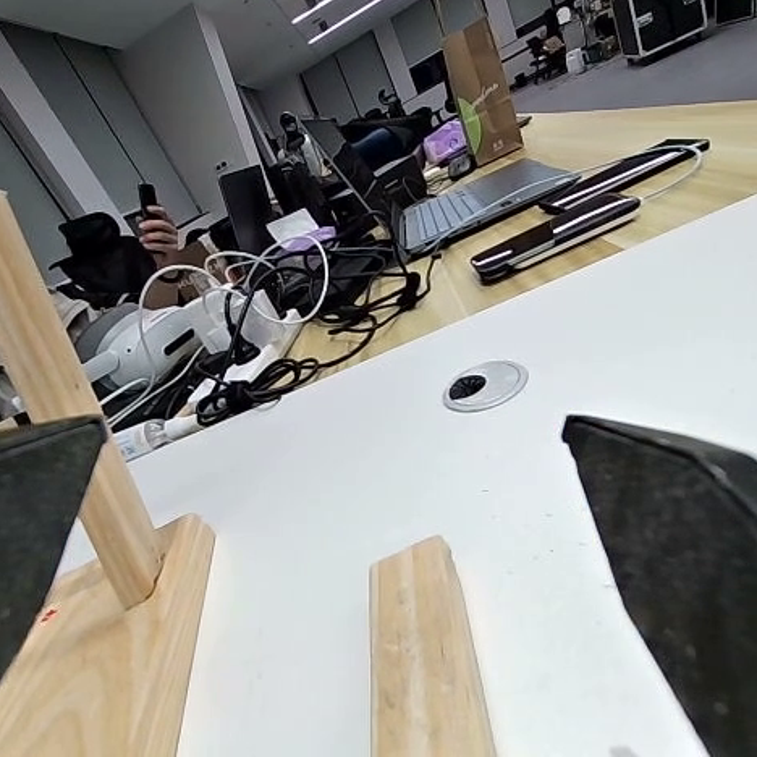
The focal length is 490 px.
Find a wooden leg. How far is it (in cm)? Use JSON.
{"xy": [427, 693], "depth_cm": 16.3}
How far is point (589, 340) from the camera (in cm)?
32.8
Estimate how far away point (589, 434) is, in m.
0.09
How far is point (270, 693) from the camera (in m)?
0.22
